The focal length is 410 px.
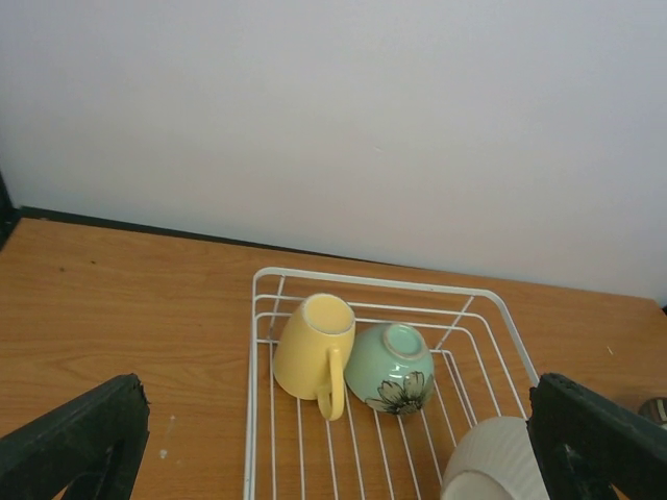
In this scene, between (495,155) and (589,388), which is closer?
(495,155)

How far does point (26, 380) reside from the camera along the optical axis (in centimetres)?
39.7

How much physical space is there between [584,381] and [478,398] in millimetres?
201

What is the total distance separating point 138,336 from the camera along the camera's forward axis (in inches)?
18.08

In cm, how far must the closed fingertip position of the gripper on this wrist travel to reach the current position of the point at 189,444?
37.0

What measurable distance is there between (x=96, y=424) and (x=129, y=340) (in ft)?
1.395

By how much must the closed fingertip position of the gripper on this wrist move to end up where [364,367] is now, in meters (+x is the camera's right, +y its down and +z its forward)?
(0.038, 0.100, 0.377)

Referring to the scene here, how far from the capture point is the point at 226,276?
55.4cm

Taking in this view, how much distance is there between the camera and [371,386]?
464mm

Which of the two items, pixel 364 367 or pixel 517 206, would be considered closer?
pixel 364 367

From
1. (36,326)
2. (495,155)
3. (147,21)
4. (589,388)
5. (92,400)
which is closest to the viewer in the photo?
(92,400)

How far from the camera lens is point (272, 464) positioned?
40.6 cm

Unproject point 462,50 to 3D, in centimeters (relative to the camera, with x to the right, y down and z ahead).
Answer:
(14.2, -21.6, 43.5)

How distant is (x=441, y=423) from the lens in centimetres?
49.4

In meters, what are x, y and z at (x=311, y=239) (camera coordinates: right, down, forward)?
(-0.029, -0.019, 0.632)

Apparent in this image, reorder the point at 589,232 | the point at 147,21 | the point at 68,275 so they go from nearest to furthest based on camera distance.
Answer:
the point at 147,21, the point at 68,275, the point at 589,232

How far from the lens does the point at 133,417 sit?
90 mm

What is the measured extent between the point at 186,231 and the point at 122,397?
1.807 ft

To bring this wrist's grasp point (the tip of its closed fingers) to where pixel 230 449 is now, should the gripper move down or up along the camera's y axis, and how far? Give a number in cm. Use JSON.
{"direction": "down", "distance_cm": 16.5}

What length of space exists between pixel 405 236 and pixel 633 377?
42.9 centimetres

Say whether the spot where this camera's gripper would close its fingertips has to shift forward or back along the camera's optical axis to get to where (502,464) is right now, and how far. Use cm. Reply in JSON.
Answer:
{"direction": "forward", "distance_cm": 21.7}

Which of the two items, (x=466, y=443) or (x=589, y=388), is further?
(x=589, y=388)

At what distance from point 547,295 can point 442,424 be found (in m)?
0.370

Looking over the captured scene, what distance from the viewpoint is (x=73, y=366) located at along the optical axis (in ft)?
1.372

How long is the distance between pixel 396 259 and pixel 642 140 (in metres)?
0.372

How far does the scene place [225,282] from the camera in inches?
21.46

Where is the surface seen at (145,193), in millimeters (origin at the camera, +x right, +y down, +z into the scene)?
(-251, -79, 551)
